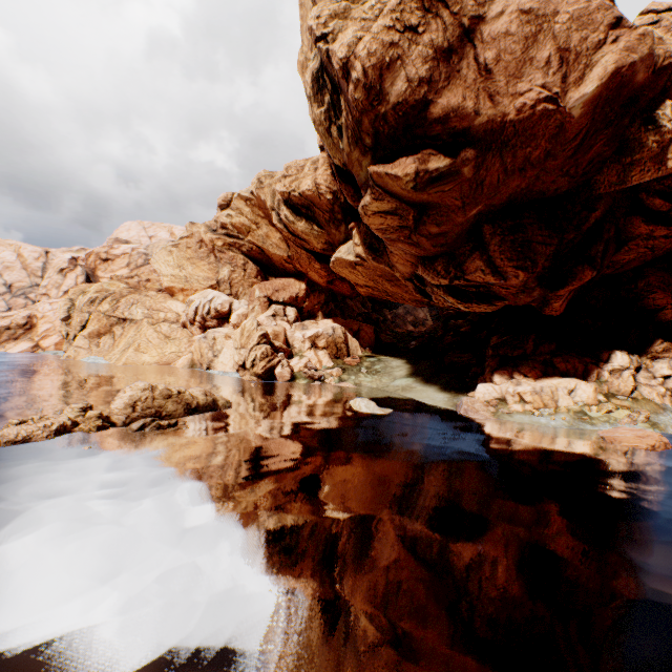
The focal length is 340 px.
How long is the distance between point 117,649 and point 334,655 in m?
4.67

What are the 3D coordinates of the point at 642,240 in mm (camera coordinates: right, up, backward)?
(28324, 8794, -31094)

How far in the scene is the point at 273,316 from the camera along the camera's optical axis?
5400 cm

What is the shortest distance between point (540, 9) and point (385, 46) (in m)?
8.83

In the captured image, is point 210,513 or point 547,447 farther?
point 547,447

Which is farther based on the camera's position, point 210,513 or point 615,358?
point 615,358

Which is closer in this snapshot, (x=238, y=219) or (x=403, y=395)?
(x=403, y=395)

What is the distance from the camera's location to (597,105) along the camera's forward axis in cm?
2016

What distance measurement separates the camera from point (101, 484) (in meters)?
14.4

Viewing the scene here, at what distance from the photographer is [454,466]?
18453 millimetres

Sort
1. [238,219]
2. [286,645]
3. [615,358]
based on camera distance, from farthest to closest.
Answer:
[238,219]
[615,358]
[286,645]

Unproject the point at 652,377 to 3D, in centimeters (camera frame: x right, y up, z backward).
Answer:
(3171, -415, -3366)

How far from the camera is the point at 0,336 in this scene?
66125 millimetres

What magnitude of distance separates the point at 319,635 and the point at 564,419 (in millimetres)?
29744

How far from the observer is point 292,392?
38.2 metres

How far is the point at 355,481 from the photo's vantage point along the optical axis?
15.9 meters

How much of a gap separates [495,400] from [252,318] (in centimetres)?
3126

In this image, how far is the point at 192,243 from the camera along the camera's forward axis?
68500 mm

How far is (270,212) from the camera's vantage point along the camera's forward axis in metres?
52.5

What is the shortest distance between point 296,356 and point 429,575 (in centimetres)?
4245

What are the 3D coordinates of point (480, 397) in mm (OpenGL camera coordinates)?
(14690, -6250, -34188)

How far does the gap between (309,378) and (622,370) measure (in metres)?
34.3

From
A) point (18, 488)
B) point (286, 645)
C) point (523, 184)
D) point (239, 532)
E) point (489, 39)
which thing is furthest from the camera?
point (523, 184)
